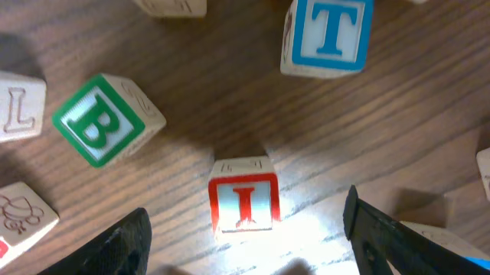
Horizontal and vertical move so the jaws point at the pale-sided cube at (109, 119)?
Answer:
Left 5.5 cm and up 3.5 cm.
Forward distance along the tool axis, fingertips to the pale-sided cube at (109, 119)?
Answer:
2.4 cm.
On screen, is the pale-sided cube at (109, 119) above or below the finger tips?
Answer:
Above.
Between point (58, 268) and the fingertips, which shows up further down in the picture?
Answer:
Point (58, 268).
